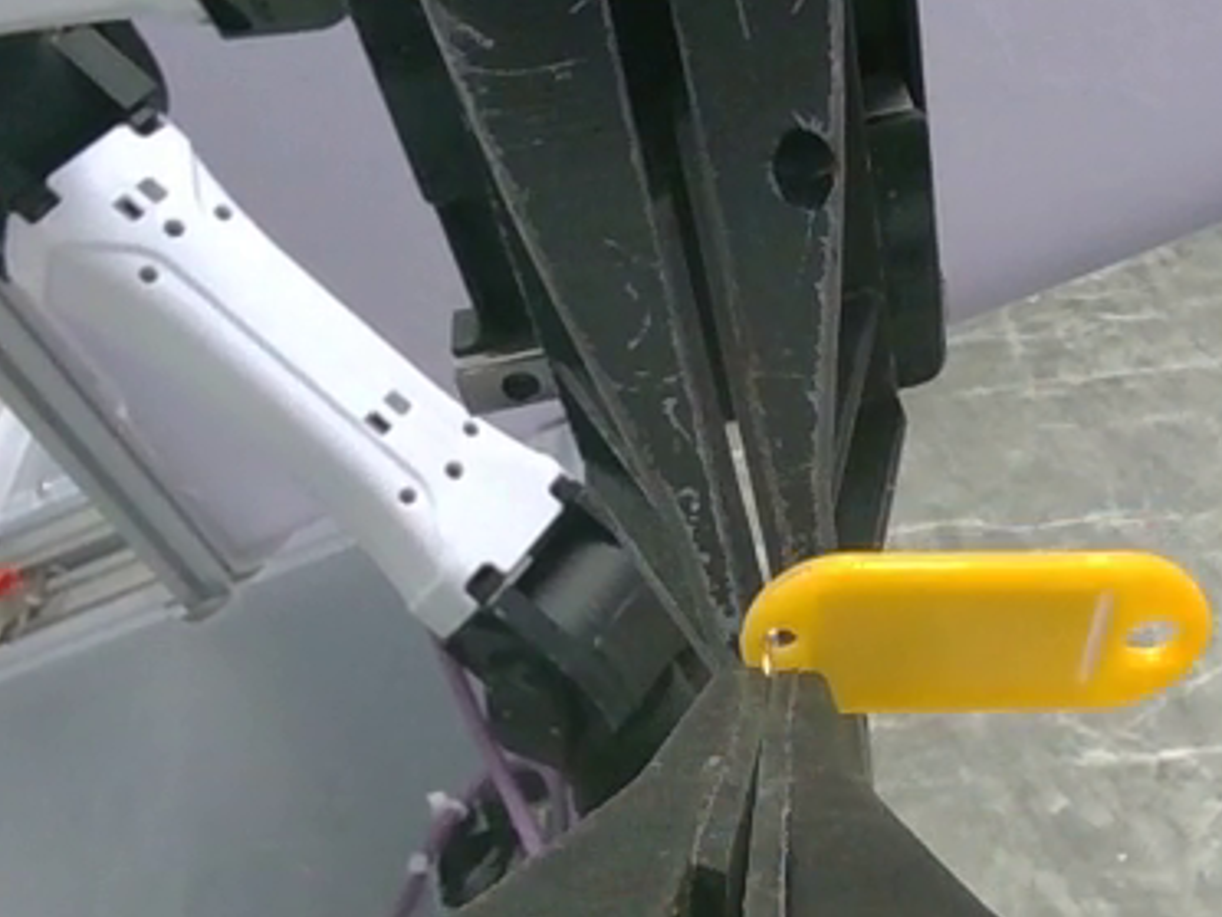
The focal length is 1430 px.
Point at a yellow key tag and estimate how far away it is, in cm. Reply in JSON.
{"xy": [937, 629], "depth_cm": 14.4}
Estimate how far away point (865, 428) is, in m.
0.216
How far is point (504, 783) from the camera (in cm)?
57.2
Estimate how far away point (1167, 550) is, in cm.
61.7
